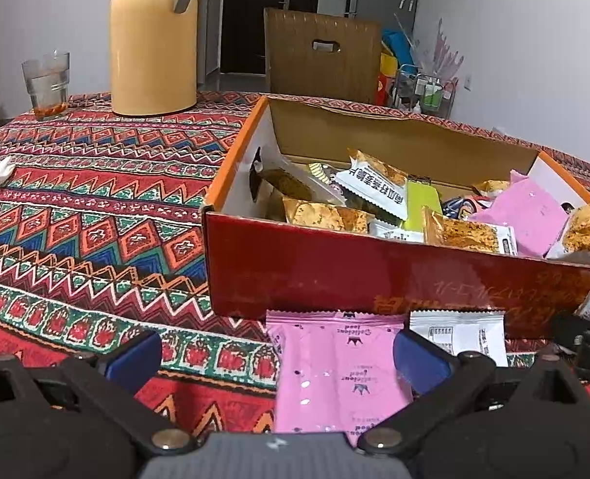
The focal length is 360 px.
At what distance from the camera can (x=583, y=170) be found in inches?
23.34

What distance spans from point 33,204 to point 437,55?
249.2cm

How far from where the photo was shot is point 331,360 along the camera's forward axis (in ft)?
0.541

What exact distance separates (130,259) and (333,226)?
0.138 metres

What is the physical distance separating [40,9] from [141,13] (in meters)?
2.825

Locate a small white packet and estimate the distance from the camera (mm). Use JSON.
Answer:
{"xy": [464, 338], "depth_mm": 187}

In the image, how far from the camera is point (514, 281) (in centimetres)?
17.2

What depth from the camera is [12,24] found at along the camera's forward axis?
1939 millimetres

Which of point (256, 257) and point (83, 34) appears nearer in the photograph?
point (256, 257)

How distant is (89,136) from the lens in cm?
41.7

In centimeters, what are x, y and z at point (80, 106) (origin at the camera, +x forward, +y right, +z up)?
(53.4, -37.8, 24.0)

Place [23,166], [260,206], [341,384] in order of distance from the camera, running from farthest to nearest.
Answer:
1. [23,166]
2. [260,206]
3. [341,384]

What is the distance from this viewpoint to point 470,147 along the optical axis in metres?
0.358

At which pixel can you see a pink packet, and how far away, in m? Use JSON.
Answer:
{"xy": [338, 381], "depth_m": 0.156}

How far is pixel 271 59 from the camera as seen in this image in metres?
1.016

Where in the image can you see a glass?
[46,85]

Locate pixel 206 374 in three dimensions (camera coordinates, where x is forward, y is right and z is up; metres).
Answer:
(0.171, -0.045, -0.068)

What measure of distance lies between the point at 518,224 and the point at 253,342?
207 millimetres

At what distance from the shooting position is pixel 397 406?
14.7 cm

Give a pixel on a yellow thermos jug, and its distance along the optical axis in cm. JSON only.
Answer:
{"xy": [153, 22], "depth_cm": 41.1}

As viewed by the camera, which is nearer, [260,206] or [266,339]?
[266,339]
